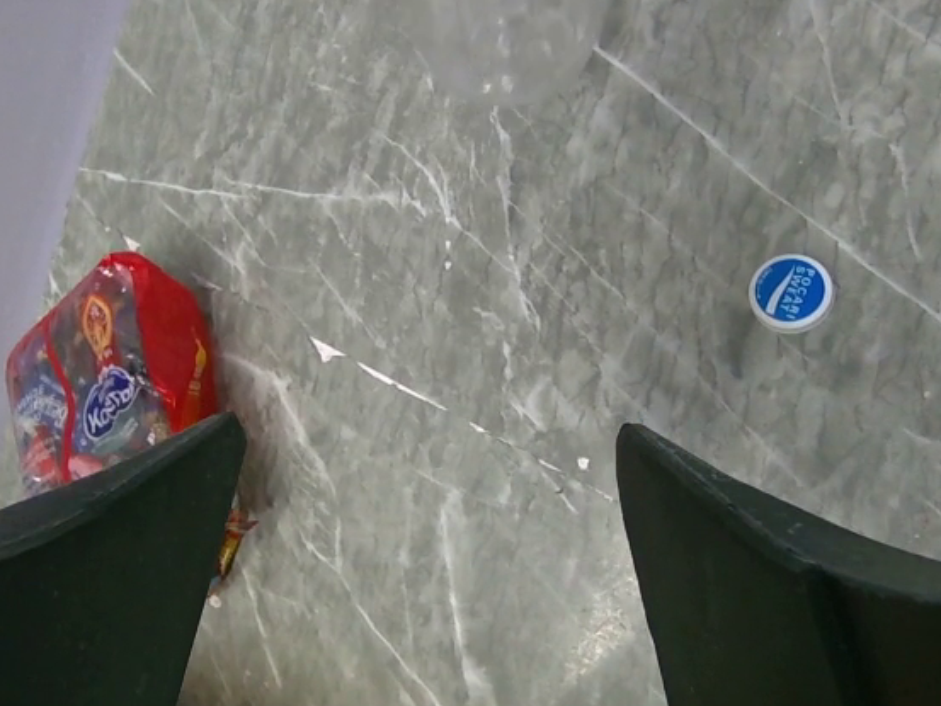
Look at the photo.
Question: If the camera moved only as far as the small blue-topped cap at pixel (790, 291) is away, would it still fall short of the red snack packet at pixel (109, 375)?
Answer: Yes

Question: To move the small blue-topped cap at pixel (790, 291) off the picture by the shortest route, should it be slid left or right?
Answer: Right

Question: Measuring in pixels up from the bottom edge of the photo, is the small blue-topped cap at pixel (790, 291) at a greater height than the bottle at pixel (502, 14)?
Answer: No

Question: Is the right half of the image free of the small blue-topped cap at pixel (790, 291)?
Answer: No

Question: Would the lens need a shorter focus distance for the small blue-topped cap at pixel (790, 291) than for the red snack packet at pixel (109, 375)?
Answer: Yes

Question: If objects were handed over in order from the top of the image to the bottom, which of the red snack packet at pixel (109, 375) or the bottle at pixel (502, 14) would be handed over last?
Answer: The red snack packet

